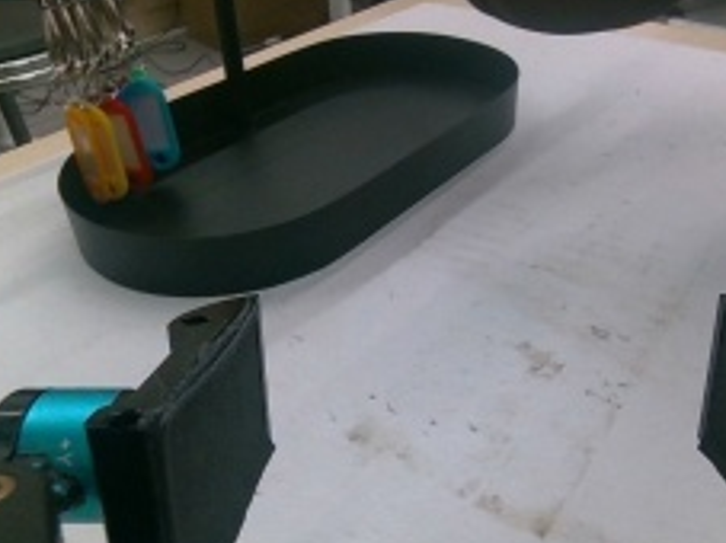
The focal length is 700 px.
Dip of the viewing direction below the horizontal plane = 34 deg
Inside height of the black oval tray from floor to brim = 2.9 centimetres
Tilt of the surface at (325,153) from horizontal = 0 deg
